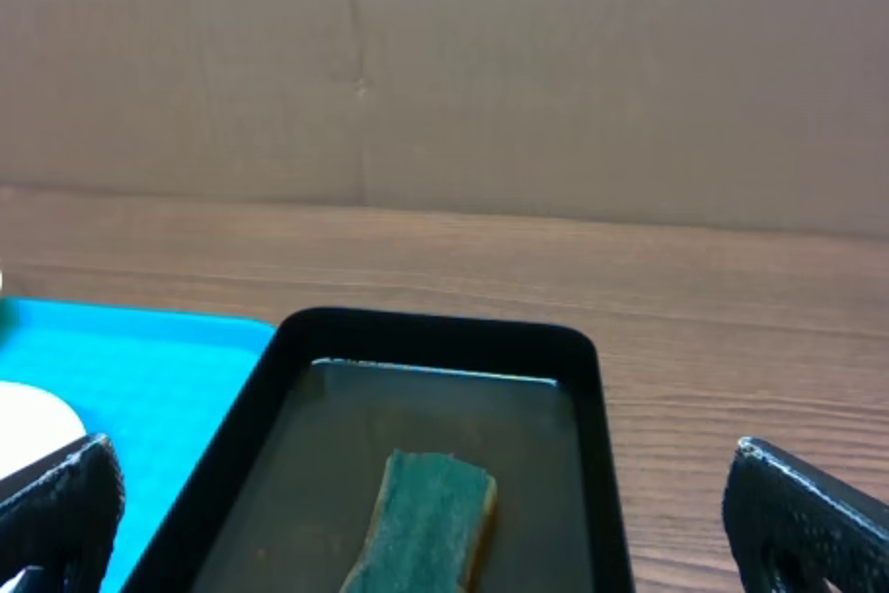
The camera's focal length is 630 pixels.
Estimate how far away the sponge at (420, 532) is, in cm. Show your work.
Real span ≈ 4.8 cm
Endpoints: (373, 515), (477, 553)
Apparent span = √((477 - 373)² + (553 - 515)²) = 111 px
Depth = focal length · real span / apparent span = 630 · 4.8 / 111 = 27.2 cm
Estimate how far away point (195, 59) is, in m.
0.615
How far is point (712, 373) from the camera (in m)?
0.408
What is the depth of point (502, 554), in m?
0.287
